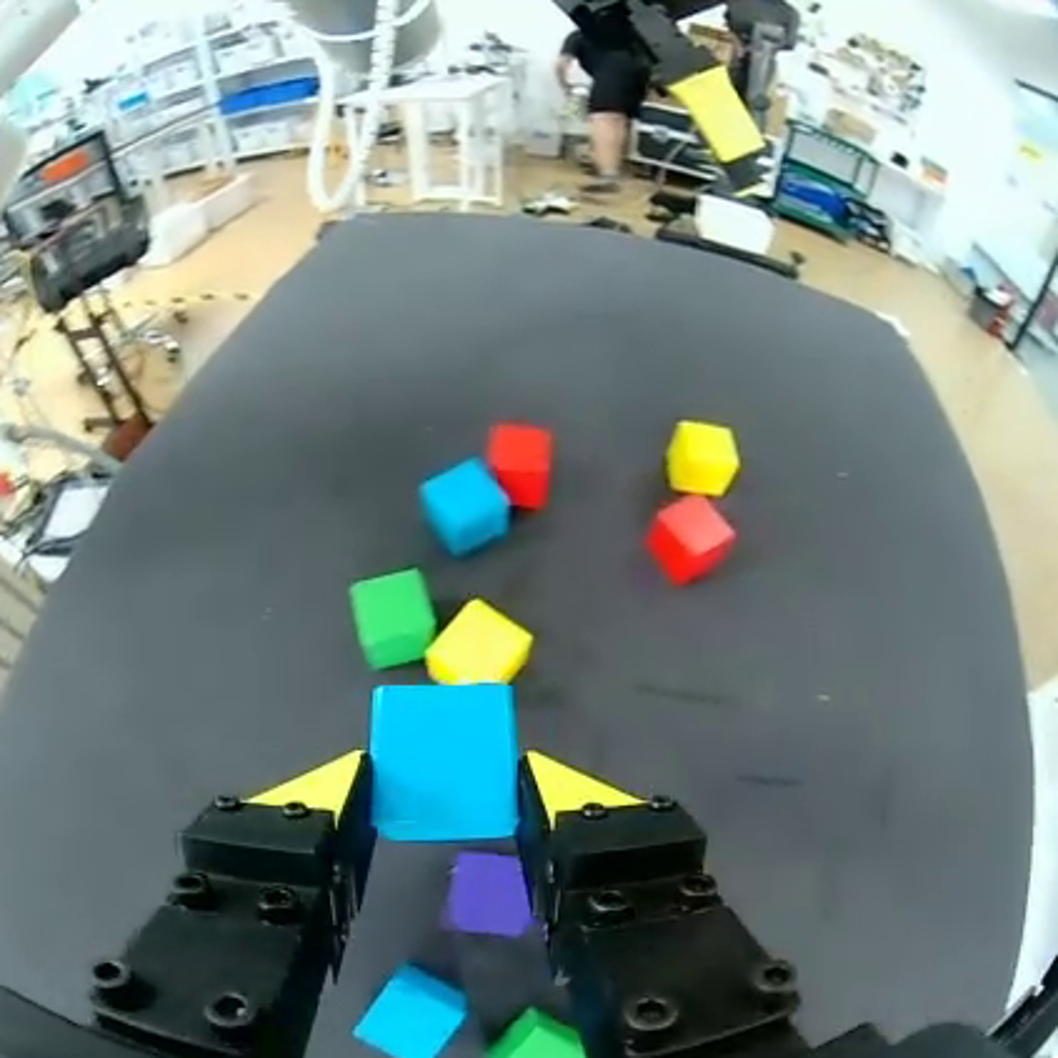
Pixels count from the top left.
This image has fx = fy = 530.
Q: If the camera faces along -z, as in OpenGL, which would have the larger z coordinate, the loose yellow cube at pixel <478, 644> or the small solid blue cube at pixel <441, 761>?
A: The small solid blue cube
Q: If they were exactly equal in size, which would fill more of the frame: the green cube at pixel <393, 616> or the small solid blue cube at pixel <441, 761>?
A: The small solid blue cube
